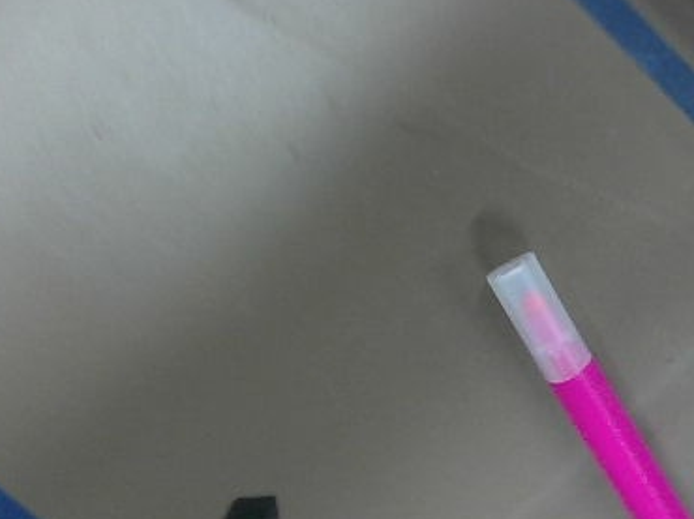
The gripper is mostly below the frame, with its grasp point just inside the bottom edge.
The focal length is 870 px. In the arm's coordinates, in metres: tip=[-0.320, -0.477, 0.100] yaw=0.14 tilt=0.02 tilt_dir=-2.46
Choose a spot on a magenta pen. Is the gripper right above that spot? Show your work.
Magenta pen: pixel (520, 283)
Going straight down, the gripper lands at: (511, 352)
Offset right in the picture ≈ 0.003 m
Offset up in the picture ≈ 0.022 m
Picture right, in the arm's axes = (cos(yaw), sin(yaw)) = (cos(0.14), sin(0.14)) = (0.990, 0.140)
Picture up, in the arm's axes = (-sin(yaw), cos(yaw)) = (-0.140, 0.990)
Move = offset right · picture right + offset up · picture up = 0.003 · (0.990, 0.140) + 0.022 · (-0.140, 0.990) = (0.000, 0.022) m
Goal = tip + move = (-0.320, -0.477) + (0.000, 0.022) = (-0.320, -0.455) m
Distance to move = √(0.000² + 0.022²) = 0.022 m
Lined up (within 0.02 m)? 0.022 ≥ 0.02, so no
